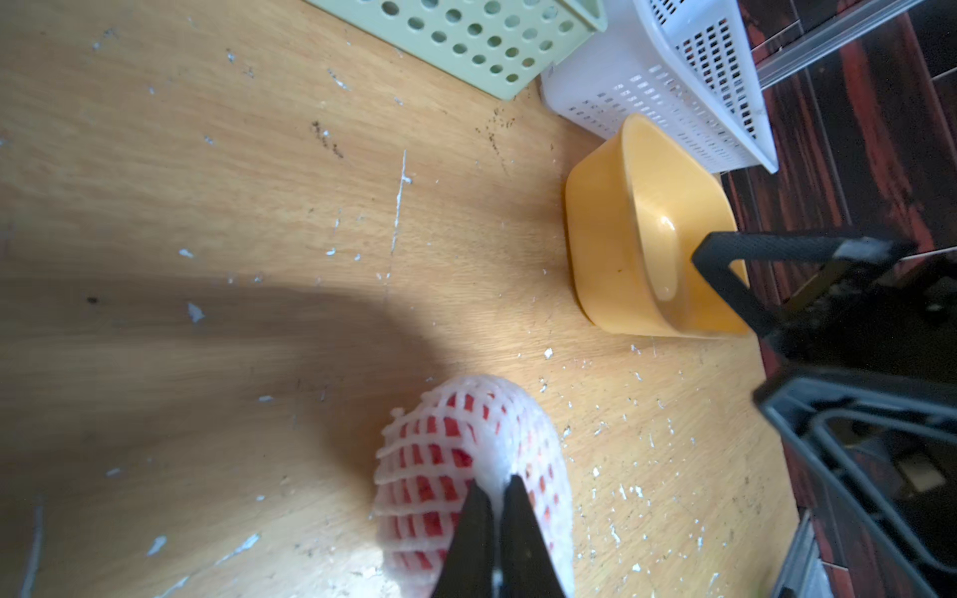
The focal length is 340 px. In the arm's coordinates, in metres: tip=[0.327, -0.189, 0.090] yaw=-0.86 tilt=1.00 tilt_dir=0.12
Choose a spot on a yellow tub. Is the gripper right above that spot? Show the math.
Yellow tub: pixel (646, 202)
Spot straight below the gripper: (374, 464)
Gap right in the image ≈ 0.263 m
Gap up in the image ≈ 0.225 m
Image right, in the arm's axes = (cos(yaw), sin(yaw)) = (cos(-0.86), sin(-0.86)) = (0.652, -0.758)
Image up, in the arm's axes = (-sin(yaw), cos(yaw)) = (0.758, 0.652)
Move = gap right * image right + gap up * image up = 0.263 * (0.652, -0.758) + 0.225 * (0.758, 0.652) = (0.342, -0.053) m
Goal = tip + move = (0.327, -0.189) + (0.342, -0.053) = (0.669, -0.242) m
Length of the move = sqrt(0.342^2 + (-0.053)^2) = 0.346 m
Lined up (within 0.02 m)? 0.346 >= 0.02, so no
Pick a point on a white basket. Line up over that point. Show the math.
White basket: pixel (669, 65)
Spot straight below the gripper: (374, 464)
Gap right in the image ≈ 0.117 m
Gap up in the image ≈ 0.214 m
Image right, in the arm's axes = (cos(yaw), sin(yaw)) = (cos(-0.86), sin(-0.86)) = (0.652, -0.758)
Image up, in the arm's axes = (-sin(yaw), cos(yaw)) = (0.758, 0.652)
Move = gap right * image right + gap up * image up = 0.117 * (0.652, -0.758) + 0.214 * (0.758, 0.652) = (0.238, 0.051) m
Goal = tip + move = (0.327, -0.189) + (0.238, 0.051) = (0.565, -0.138) m
Length of the move = sqrt(0.238^2 + 0.051^2) = 0.243 m
Lined up before the move (within 0.02 m)? 0.243 >= 0.02, so no
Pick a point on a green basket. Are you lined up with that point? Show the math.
Green basket: pixel (493, 42)
Spot straight below the gripper: (374, 464)
Gap right in the image ≈ 0.029 m
Gap up in the image ≈ 0.221 m
Image right, in the arm's axes = (cos(yaw), sin(yaw)) = (cos(-0.86), sin(-0.86)) = (0.652, -0.758)
Image up, in the arm's axes = (-sin(yaw), cos(yaw)) = (0.758, 0.652)
Move = gap right * image right + gap up * image up = 0.029 * (0.652, -0.758) + 0.221 * (0.758, 0.652) = (0.186, 0.122) m
Goal = tip + move = (0.327, -0.189) + (0.186, 0.122) = (0.513, -0.067) m
Length of the move = sqrt(0.186^2 + 0.122^2) = 0.222 m
Lined up (within 0.02 m)? 0.222 >= 0.02, so no
